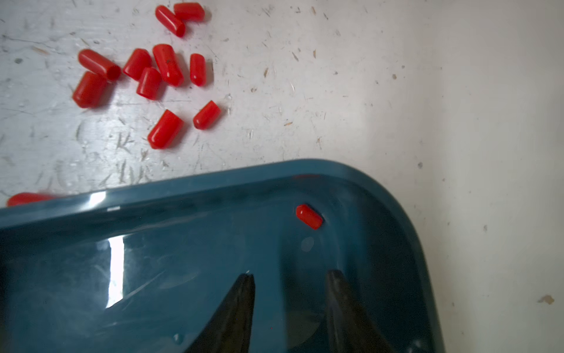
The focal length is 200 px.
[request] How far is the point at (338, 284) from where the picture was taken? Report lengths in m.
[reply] Approximately 0.086m
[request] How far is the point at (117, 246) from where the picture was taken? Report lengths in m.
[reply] Approximately 0.116m
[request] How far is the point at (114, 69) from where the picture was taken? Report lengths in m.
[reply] Approximately 0.118m
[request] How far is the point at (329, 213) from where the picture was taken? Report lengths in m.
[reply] Approximately 0.138m
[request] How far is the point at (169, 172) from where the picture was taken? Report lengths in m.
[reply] Approximately 0.126m
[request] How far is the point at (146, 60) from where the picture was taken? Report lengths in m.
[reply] Approximately 0.122m
